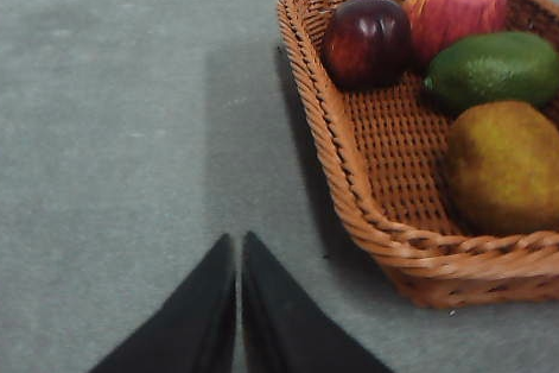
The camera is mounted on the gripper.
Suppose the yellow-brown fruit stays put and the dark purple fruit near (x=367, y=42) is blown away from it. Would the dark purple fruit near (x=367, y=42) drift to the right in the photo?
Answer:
no
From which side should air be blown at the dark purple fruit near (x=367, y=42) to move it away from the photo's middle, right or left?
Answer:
left
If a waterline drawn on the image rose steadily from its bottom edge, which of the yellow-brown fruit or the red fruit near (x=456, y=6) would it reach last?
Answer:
the red fruit
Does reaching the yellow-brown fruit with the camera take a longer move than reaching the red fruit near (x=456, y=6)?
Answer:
no
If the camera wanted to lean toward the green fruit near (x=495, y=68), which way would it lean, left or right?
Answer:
right
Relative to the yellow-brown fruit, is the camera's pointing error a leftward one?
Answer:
yes
